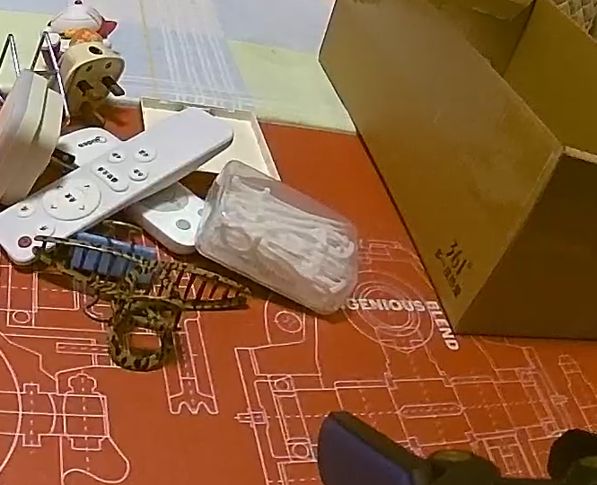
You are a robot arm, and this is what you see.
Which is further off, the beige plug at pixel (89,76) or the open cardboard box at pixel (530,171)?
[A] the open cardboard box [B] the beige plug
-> B
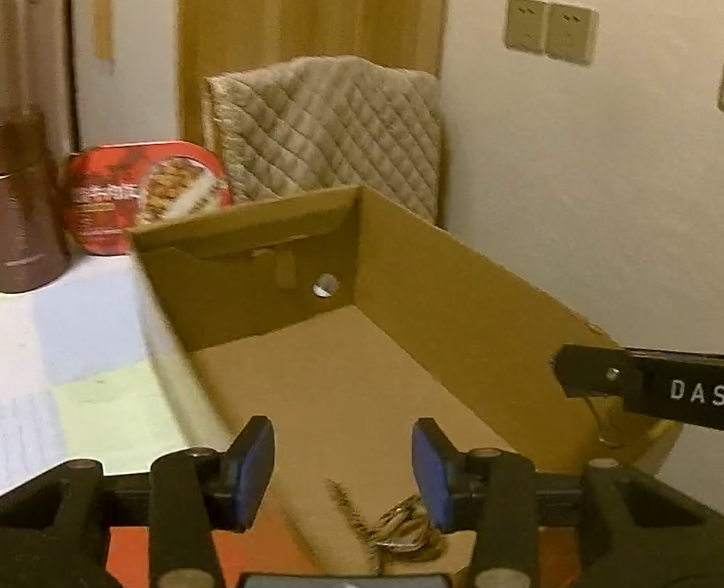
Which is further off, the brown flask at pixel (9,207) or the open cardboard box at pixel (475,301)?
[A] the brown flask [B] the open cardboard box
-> A
